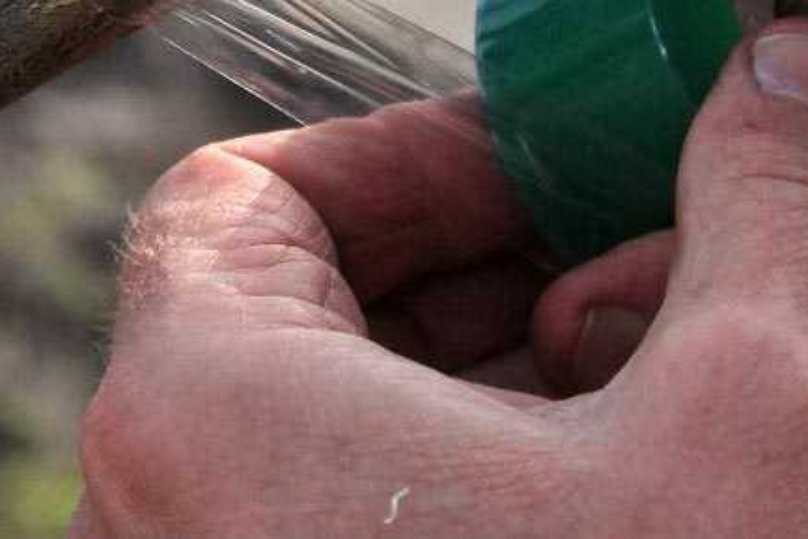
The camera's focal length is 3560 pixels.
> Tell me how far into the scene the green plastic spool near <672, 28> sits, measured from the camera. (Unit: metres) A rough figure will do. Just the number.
0.51
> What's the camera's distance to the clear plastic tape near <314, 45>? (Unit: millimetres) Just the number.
534
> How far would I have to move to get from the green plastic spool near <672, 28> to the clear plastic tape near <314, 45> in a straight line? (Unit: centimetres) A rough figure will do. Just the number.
6
